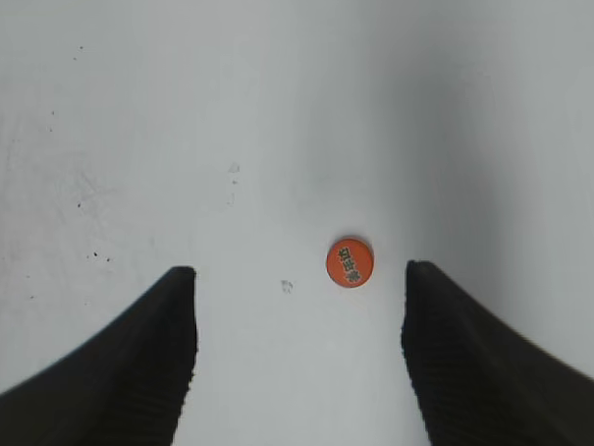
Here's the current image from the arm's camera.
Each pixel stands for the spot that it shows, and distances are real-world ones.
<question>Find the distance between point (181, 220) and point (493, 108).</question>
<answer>206 mm</answer>
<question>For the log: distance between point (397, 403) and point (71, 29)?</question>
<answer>321 mm</answer>
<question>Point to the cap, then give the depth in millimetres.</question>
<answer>(350, 262), 289 mm</answer>
